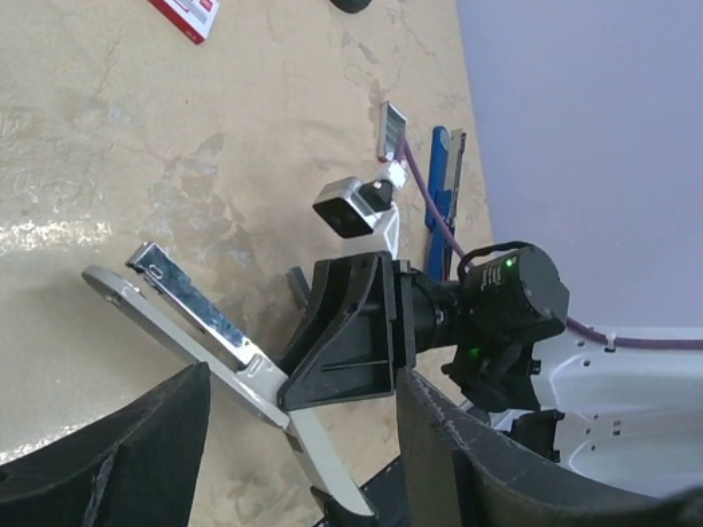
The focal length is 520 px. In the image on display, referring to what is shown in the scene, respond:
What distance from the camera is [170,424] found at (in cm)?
10.6

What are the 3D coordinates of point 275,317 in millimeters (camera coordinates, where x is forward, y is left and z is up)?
(433, 64, -46)

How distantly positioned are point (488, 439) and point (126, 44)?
362mm

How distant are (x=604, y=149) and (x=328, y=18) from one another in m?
0.452

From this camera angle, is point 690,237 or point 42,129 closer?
point 42,129

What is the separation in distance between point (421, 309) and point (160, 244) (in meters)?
0.193

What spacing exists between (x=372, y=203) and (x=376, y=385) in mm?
131

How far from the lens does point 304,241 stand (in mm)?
476

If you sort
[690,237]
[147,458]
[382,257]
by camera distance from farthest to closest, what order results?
[690,237], [382,257], [147,458]

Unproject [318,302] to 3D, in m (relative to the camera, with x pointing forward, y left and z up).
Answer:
(0.385, 0.025, -0.029)

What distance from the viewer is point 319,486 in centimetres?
35.7

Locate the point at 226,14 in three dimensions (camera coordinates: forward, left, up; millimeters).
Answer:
(431, 102, 204)

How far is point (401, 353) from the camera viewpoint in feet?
1.203

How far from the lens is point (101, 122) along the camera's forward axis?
1.082 feet

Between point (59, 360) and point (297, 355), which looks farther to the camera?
point (297, 355)

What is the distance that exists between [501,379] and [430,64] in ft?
1.558

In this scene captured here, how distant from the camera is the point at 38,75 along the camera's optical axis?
0.989ft

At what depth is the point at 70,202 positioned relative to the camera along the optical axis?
307 millimetres

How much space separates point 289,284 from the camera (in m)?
0.452

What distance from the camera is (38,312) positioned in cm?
28.3

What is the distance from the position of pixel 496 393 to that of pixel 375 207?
7.34 inches

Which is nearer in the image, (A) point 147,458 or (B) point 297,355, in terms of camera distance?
(A) point 147,458

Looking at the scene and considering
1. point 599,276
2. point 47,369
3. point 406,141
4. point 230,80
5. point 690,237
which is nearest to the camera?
point 47,369
